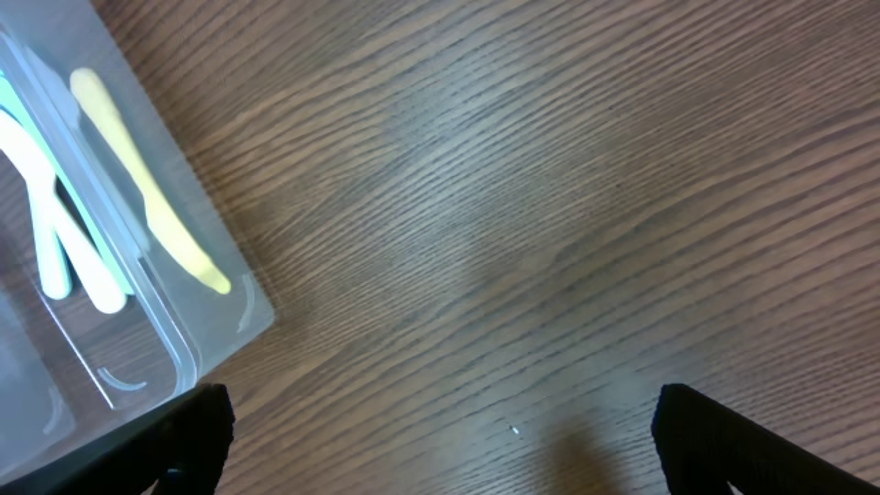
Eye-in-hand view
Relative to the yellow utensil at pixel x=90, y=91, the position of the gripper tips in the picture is lower.
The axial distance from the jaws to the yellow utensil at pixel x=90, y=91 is 23.4 cm.
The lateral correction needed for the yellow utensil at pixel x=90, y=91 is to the left.
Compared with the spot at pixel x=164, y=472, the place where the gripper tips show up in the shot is higher.
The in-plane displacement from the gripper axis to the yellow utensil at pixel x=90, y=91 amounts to 23.0 cm left and 4.3 cm up.
